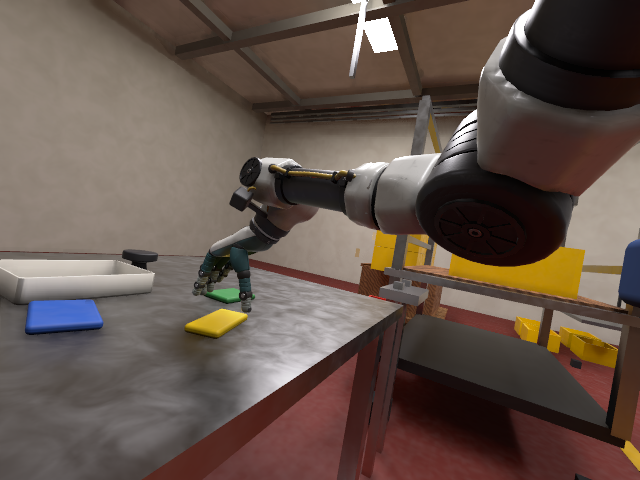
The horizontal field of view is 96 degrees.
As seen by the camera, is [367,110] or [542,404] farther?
[367,110]

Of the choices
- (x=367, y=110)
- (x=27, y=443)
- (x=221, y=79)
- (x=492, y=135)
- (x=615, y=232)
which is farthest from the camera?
(x=221, y=79)

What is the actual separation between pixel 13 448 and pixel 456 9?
559.7 cm

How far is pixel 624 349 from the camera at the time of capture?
1192mm

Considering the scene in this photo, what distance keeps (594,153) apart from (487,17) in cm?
556.6

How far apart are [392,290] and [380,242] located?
234.1cm

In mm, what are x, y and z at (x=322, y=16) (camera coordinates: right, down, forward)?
(38, -3384, 4358)

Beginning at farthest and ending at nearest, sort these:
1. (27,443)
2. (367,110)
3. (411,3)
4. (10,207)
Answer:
(367,110), (10,207), (411,3), (27,443)

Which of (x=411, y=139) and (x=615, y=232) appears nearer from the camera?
(x=615, y=232)

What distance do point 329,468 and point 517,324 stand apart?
4.755 meters

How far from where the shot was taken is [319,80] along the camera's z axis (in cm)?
651.6

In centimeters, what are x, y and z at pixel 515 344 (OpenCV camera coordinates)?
(157.1, 84.0, 231.3)

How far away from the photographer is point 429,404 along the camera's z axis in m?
1.938

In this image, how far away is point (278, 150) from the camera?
8.668 metres

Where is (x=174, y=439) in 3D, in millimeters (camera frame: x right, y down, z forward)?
(-119, 163, 235)

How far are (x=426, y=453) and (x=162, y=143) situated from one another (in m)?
6.939

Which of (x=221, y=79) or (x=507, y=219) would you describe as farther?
(x=221, y=79)

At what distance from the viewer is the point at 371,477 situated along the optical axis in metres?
1.242

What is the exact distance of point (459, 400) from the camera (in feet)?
6.772

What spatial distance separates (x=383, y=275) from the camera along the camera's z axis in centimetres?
377.8

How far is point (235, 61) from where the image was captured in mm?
6321

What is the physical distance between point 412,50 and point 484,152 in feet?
19.411

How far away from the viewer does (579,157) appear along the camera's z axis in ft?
0.451
